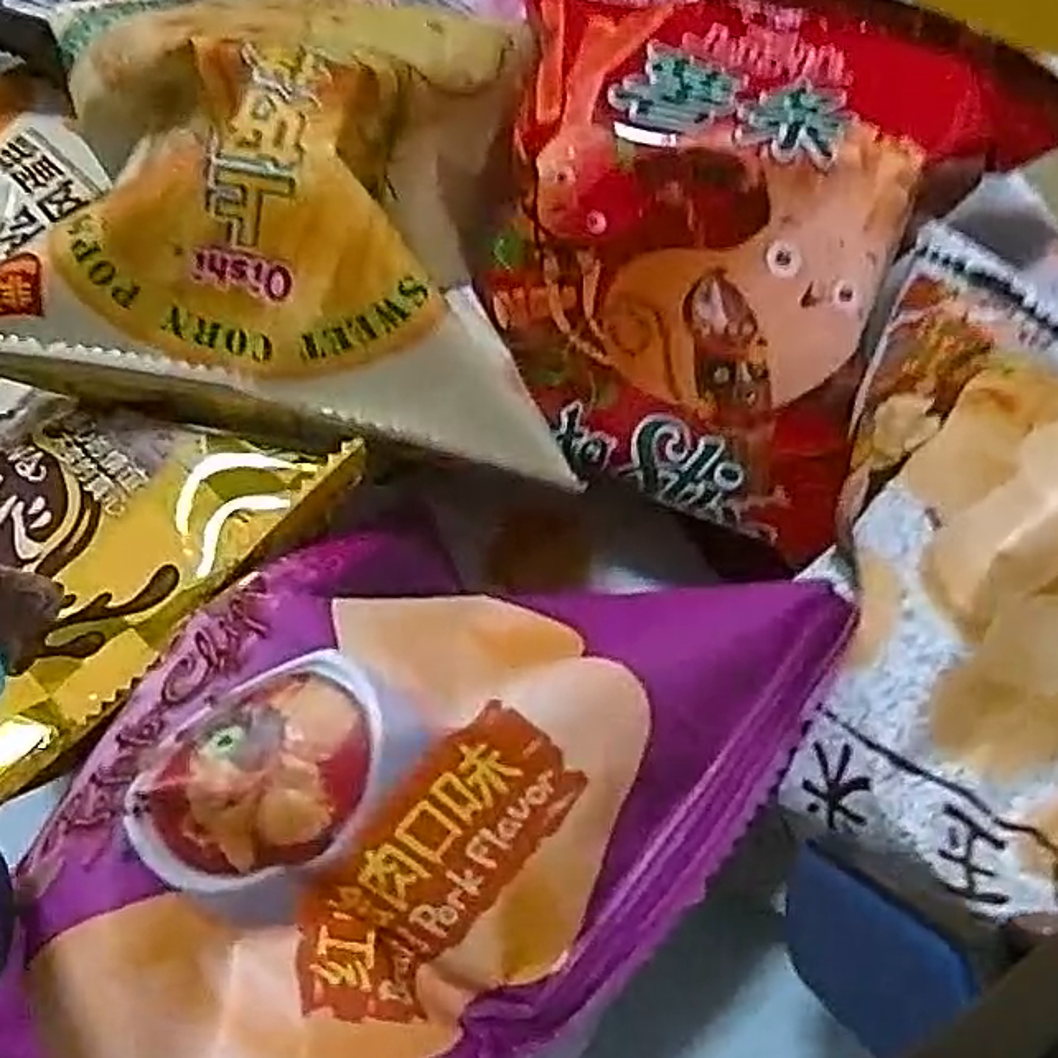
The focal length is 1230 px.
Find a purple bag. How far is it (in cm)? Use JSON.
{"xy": [335, 902], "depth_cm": 15.6}
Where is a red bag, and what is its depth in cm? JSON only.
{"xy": [727, 135], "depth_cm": 21.0}
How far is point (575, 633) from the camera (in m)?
0.175
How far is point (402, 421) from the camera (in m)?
0.210
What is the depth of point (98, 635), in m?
0.209
